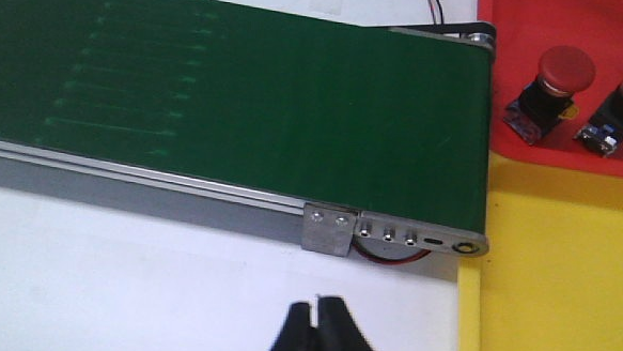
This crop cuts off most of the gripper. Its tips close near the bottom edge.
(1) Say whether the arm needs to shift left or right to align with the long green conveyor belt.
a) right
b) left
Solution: b
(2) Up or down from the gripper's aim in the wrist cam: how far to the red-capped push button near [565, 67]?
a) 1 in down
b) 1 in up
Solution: b
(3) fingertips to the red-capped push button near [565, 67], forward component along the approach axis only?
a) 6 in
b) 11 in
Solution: b
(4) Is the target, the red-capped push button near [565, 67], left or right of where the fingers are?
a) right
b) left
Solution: a
